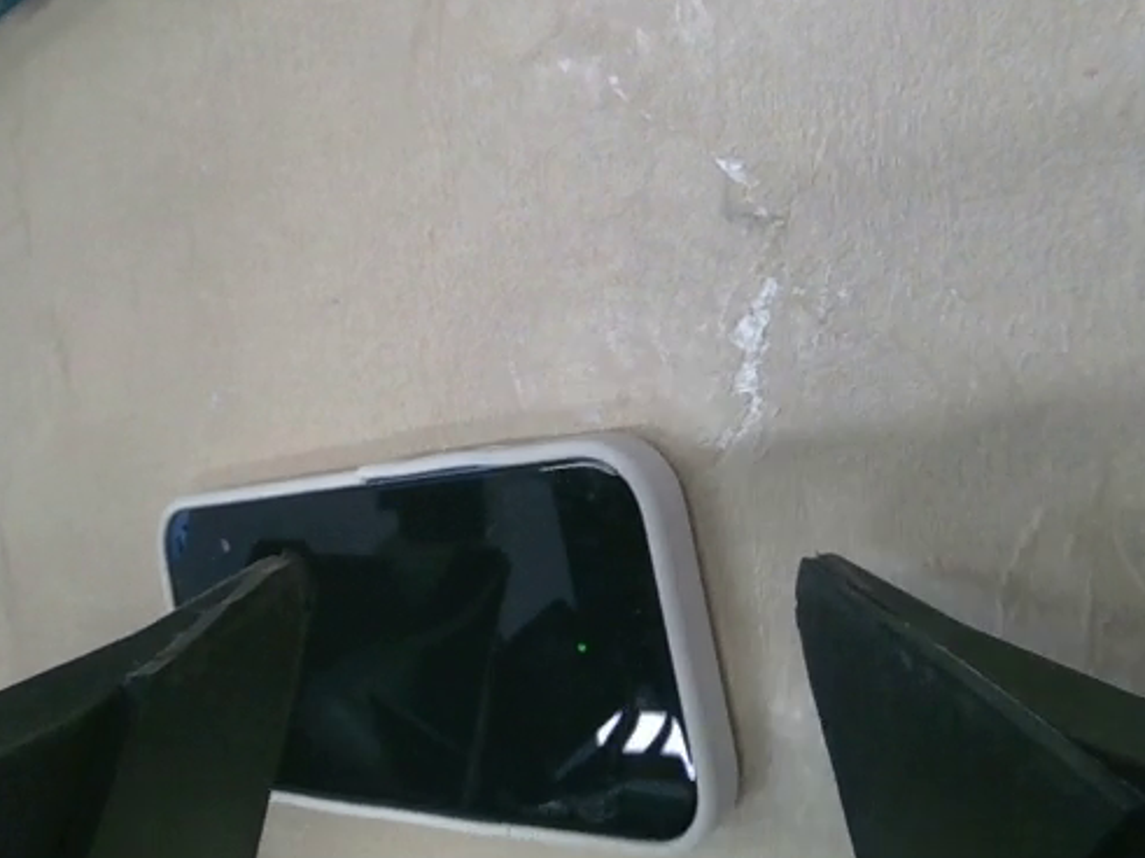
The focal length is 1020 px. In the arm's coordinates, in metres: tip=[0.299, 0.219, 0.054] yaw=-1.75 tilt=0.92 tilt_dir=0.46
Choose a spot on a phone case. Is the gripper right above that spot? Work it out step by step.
Phone case: at (619, 451)
Going straight down, the gripper lands at: (675, 480)
Gap right in the image ≈ -0.009 m
Gap up in the image ≈ 0.004 m
Image right, in the arm's axes = (cos(yaw), sin(yaw)) = (cos(-1.75), sin(-1.75)) = (-0.178, -0.984)
Image up, in the arm's axes = (-sin(yaw), cos(yaw)) = (0.984, -0.178)
Move = gap right × image right + gap up × image up = -0.009 × (-0.178, -0.984) + 0.004 × (0.984, -0.178) = (0.006, 0.008) m
Goal = tip + move = (0.299, 0.219) + (0.006, 0.008) = (0.305, 0.227) m
Distance to move = √(0.006² + 0.008²) = 0.010 m
Lined up (within 0.02 m)? 0.010 < 0.02, so yes
